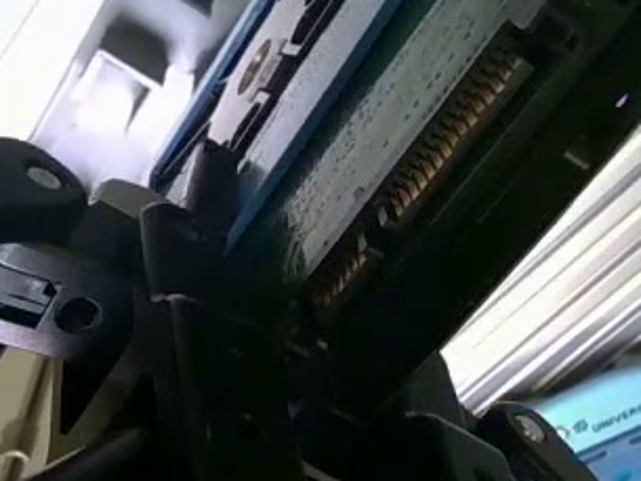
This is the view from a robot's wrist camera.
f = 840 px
depth to the point at <484, 101> ... 103 mm
lens-to-point at <49, 299> distance ... 108 mm
the point at <333, 301> depth estimate ... 111 mm
camera range to the point at <318, 406> ... 114 mm
